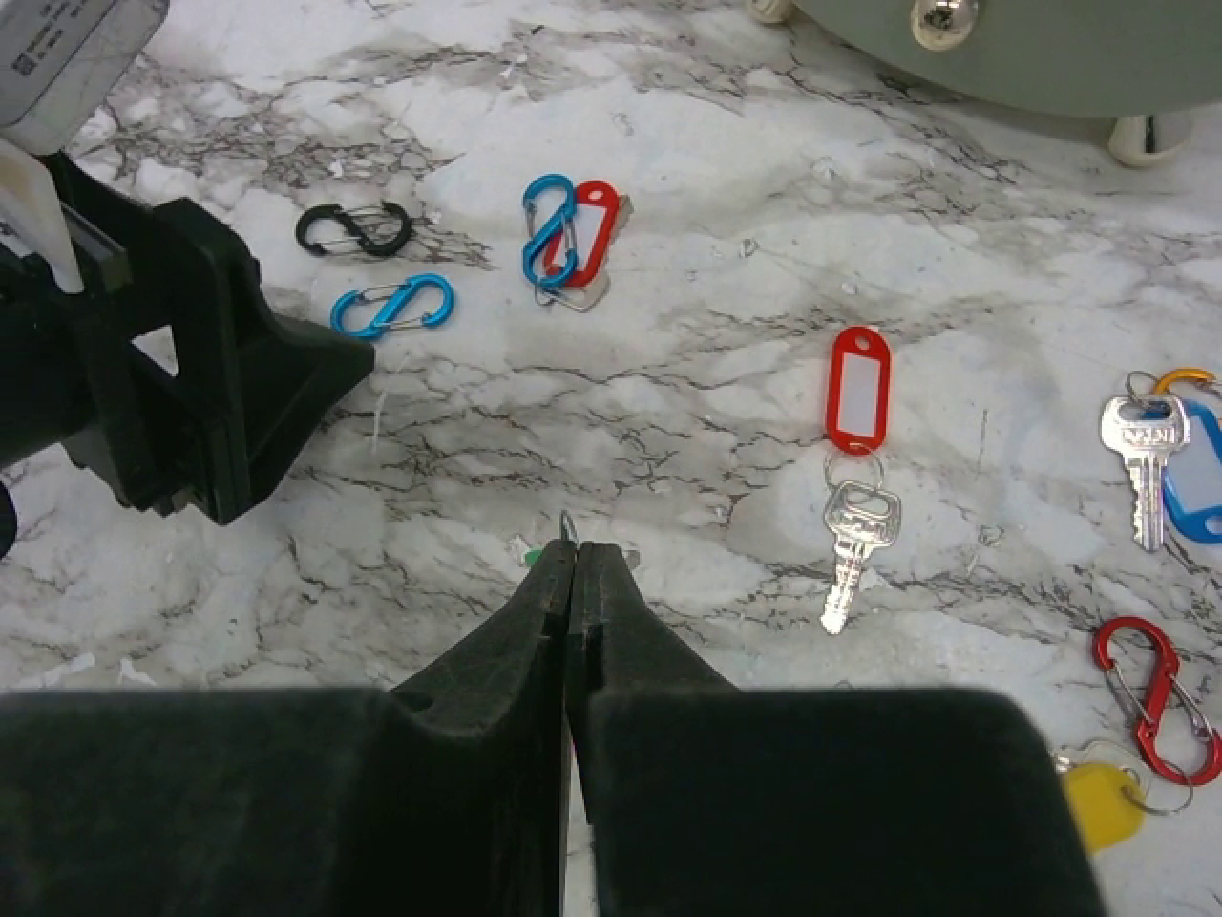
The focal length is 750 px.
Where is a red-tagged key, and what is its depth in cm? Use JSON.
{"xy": [860, 390], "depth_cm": 26.7}
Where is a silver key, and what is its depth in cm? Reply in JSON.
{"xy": [1142, 440], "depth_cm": 25.0}
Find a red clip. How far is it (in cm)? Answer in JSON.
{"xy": [1165, 682], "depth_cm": 22.9}
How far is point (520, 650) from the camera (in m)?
0.09
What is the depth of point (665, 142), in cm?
30.9
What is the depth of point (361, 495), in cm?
28.9
